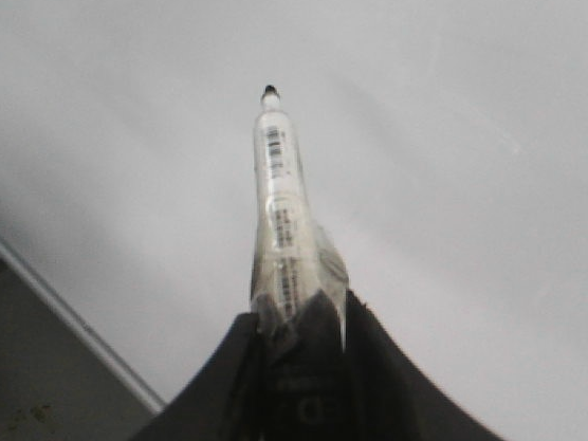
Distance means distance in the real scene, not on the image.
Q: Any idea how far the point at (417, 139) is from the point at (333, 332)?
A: 19.6 centimetres
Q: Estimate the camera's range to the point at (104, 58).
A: 37.8 centimetres
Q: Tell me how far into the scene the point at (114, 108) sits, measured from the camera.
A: 38.3 centimetres
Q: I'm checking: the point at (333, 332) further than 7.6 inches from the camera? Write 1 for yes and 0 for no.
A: 0
